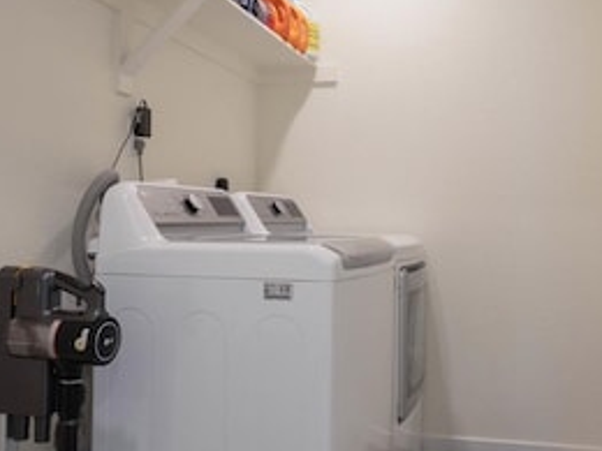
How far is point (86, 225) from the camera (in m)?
1.660
